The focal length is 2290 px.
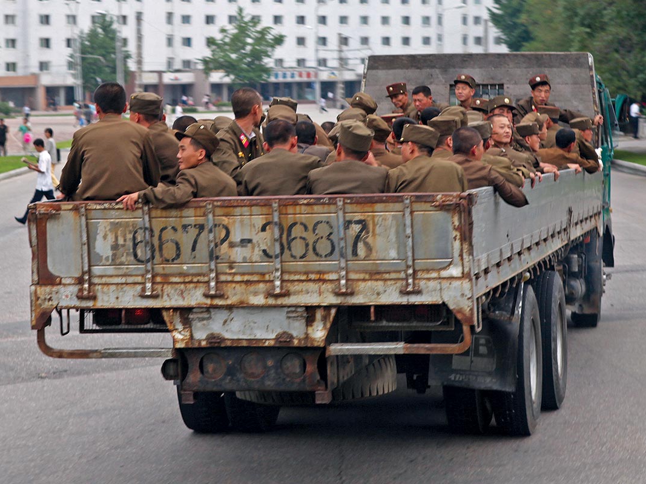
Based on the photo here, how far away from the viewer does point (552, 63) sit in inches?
1056

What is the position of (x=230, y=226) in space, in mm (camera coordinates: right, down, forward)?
(-472, -79, 11713)

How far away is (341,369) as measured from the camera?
39.8 feet

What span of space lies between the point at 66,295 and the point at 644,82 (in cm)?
6255

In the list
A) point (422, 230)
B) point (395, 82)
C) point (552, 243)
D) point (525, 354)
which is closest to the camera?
point (422, 230)

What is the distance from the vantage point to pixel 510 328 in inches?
529

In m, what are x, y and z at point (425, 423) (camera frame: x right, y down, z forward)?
(0.68, 1.20, 15.15)

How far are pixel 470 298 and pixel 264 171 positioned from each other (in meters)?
2.06

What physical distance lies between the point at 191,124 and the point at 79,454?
7.91 ft

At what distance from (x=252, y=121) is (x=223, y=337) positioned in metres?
3.89

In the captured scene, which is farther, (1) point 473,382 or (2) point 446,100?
(2) point 446,100

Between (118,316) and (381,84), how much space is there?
53.2 ft

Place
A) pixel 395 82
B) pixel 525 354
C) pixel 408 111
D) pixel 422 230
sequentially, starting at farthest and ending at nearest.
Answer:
pixel 395 82, pixel 408 111, pixel 525 354, pixel 422 230

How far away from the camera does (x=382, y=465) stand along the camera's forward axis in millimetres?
12944

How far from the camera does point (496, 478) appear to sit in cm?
1224

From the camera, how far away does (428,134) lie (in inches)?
535

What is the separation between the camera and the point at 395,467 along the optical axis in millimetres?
12811

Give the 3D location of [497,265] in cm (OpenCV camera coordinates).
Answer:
(97, 13, 1269)

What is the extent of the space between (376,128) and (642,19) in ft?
185

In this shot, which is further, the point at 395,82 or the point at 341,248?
the point at 395,82

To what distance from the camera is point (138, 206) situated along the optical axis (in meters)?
11.8

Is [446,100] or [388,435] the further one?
[446,100]

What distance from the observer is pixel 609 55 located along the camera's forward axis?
7696 centimetres
